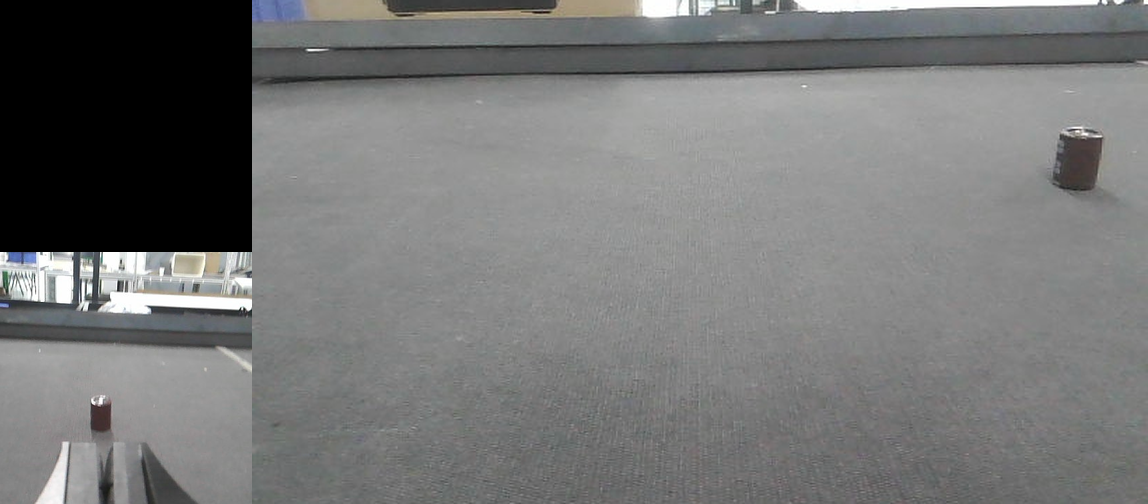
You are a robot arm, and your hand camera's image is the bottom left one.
How wide is the capacitor @ column 101, row 412 from the gripper's point of view?
a. 1.7 cm
b. 2.8 cm

b

Next: overall length of the capacitor @ column 101, row 412.
a. 2.5 cm
b. 0.6 cm
c. 5.1 cm
d. 1.2 cm

c

